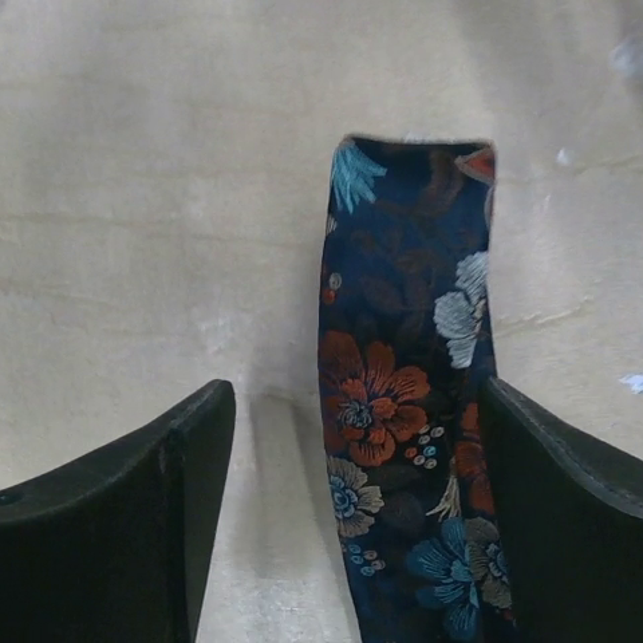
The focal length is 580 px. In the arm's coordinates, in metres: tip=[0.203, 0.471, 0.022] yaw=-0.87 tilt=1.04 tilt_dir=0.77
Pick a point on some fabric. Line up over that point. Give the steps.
Fabric: at (407, 362)
Where the gripper would land: (355, 390)
Gap right in the picture ≈ 0.016 m
Gap up in the picture ≈ 0.005 m
Picture right, in the arm's axes = (cos(yaw), sin(yaw)) = (cos(-0.87), sin(-0.87)) = (0.645, -0.764)
Picture up, in the arm's axes = (-sin(yaw), cos(yaw)) = (0.764, 0.645)
Move = gap right × picture right + gap up × picture up = 0.016 × (0.645, -0.764) + 0.005 × (0.764, 0.645) = (0.014, -0.009) m
Goal = tip + move = (0.203, 0.471) + (0.014, -0.009) = (0.217, 0.462) m
Length of the move = √(0.014² + (-0.009)²) = 0.017 m
Lined up before moving (within 0.02 m)? 0.017 < 0.02, so yes
